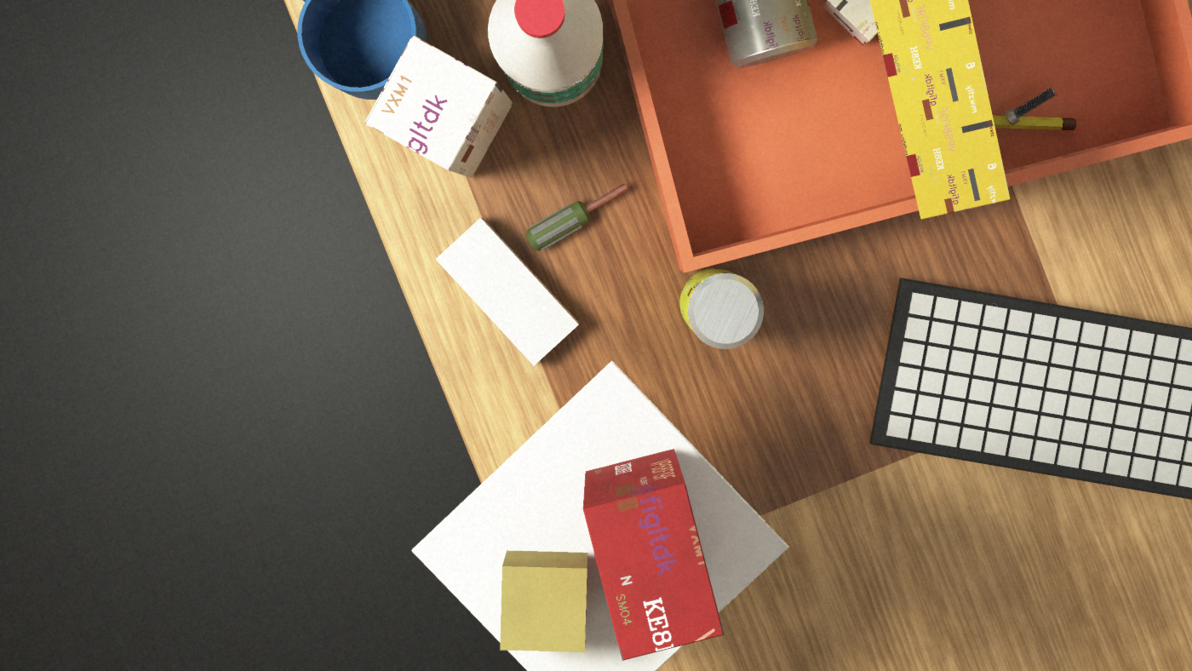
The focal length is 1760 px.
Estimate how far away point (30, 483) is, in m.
2.319
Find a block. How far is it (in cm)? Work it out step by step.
Location: (543, 601)
Opposite edges: (542, 651), (545, 551)
Size in pixels = √((545 - 542)² + (651 - 551)²) = 100 px
Real size ≈ 6.6 cm
Depth = focal length · real size / size in pixels = 1760 · 6.6 / 100 = 116.2 cm
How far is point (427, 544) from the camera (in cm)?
118.6
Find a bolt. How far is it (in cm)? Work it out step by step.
Location: (1028, 106)
Opposite edges: (1007, 119), (1052, 89)
Size in pixels = √((1052 - 1007)² + (119 - 89)²) = 54 px
Real size ≈ 4.0 cm
Depth = focal length · real size / size in pixels = 1760 · 4.0 / 54 = 130.4 cm
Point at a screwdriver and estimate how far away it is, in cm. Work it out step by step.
Location: (566, 220)
Opposite edges: (530, 242), (625, 186)
Size in pixels = √((625 - 530)² + (242 - 186)²) = 110 px
Real size ≈ 8.4 cm
Depth = focal length · real size / size in pixels = 1760 · 8.4 / 110 = 134.4 cm
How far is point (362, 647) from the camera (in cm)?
233.2
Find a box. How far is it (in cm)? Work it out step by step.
Location: (650, 555)
Opposite edges: (597, 567), (699, 541)
Size in pixels = √((699 - 597)² + (567 - 541)²) = 105 px
Real size ≈ 6.1 cm
Depth = focal length · real size / size in pixels = 1760 · 6.1 / 105 = 102.2 cm
